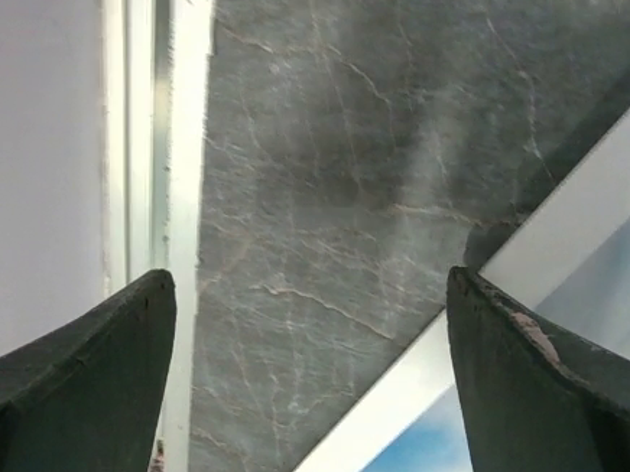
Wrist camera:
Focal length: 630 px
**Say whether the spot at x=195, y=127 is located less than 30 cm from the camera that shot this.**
Yes.

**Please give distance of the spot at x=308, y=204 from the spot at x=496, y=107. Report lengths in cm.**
5.7

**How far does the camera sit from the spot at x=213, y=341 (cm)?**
21.1

